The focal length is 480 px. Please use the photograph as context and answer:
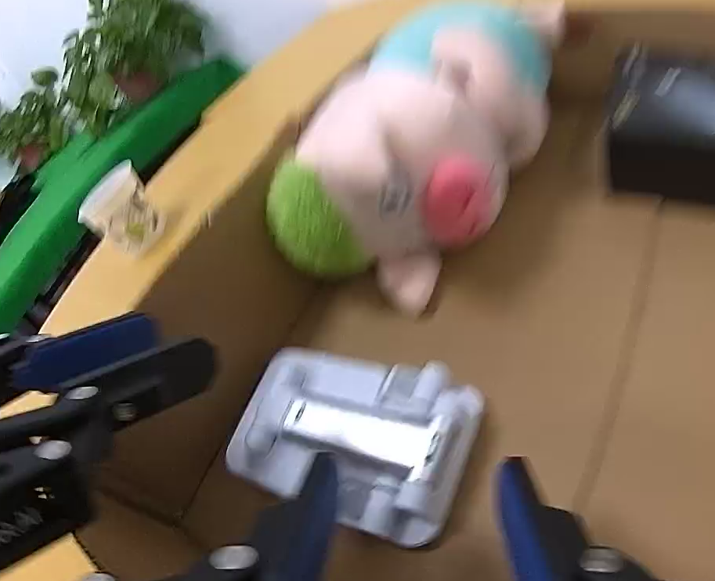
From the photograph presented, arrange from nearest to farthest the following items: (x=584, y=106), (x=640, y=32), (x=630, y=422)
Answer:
(x=630, y=422) < (x=640, y=32) < (x=584, y=106)

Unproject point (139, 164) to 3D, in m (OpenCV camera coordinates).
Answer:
(-0.491, -0.287, 0.972)

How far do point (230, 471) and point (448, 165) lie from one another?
172 millimetres

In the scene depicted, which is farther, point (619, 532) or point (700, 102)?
point (700, 102)

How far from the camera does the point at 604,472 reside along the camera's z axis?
0.14 meters

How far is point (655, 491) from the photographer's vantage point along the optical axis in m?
0.13

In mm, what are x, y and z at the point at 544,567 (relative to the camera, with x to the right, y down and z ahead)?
(32, 48, 69)

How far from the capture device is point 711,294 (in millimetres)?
163

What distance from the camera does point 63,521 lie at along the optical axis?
0.08 meters

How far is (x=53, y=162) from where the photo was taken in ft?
4.87

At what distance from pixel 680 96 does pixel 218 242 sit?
236mm

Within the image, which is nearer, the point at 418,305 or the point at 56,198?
the point at 418,305

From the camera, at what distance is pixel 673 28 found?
207 mm

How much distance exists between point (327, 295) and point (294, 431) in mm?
94

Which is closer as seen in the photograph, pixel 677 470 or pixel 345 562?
pixel 677 470

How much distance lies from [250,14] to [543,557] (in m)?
1.15

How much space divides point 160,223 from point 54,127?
87.4 cm

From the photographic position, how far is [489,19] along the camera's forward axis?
0.705ft

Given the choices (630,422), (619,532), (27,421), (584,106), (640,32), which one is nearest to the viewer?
(27,421)

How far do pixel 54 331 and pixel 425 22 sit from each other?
0.47 metres

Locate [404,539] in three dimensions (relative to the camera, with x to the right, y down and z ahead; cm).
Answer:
(1.5, 8.6, 15.2)

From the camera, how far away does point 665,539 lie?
117mm

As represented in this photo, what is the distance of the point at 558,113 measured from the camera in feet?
0.94
